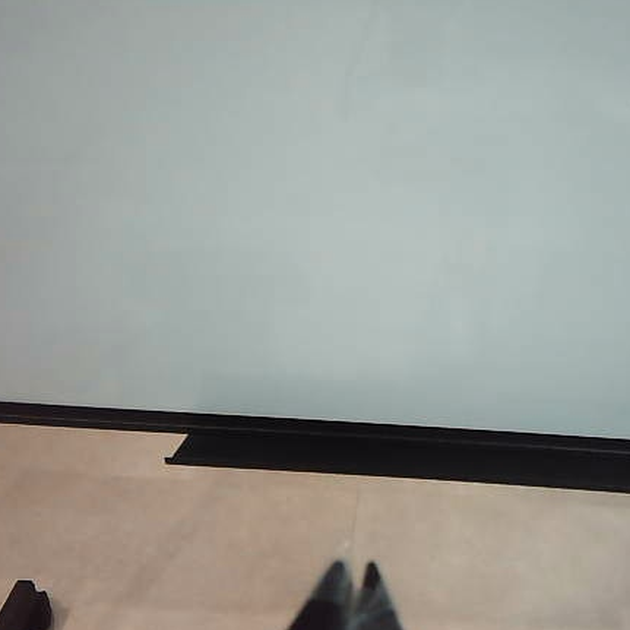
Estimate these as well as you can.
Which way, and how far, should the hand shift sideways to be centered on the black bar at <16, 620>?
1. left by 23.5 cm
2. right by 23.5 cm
1
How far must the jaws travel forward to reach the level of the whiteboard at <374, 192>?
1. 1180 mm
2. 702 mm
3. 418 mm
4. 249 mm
3
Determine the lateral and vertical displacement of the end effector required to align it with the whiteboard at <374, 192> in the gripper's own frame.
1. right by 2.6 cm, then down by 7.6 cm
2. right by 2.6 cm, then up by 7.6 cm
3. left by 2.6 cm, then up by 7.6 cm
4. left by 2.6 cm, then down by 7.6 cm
4
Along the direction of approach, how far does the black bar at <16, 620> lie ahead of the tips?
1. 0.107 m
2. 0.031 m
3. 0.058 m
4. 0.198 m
4
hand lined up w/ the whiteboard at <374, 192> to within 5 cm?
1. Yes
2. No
2
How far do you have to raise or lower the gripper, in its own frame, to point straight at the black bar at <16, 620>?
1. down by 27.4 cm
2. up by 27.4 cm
1
